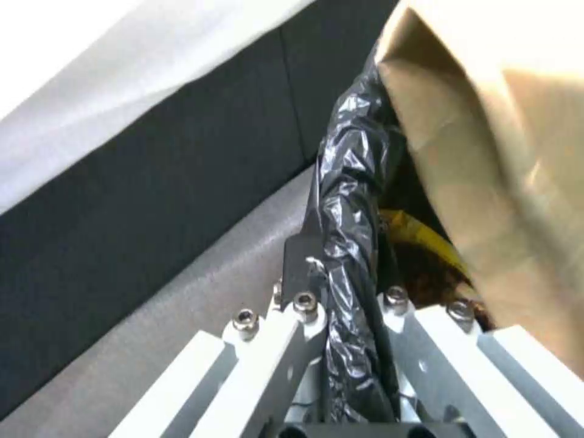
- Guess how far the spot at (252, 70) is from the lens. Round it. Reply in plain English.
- Depth: 26 cm.
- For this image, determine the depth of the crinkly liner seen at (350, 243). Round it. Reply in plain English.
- Close to 10 cm.
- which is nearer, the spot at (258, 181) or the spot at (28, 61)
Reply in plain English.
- The spot at (28, 61) is in front.
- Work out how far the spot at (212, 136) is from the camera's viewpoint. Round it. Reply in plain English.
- I'd estimate 26 cm.
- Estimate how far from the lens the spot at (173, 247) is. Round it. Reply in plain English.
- Around 28 cm.
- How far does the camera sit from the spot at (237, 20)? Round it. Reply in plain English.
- The camera is 21 cm from the spot at (237, 20).
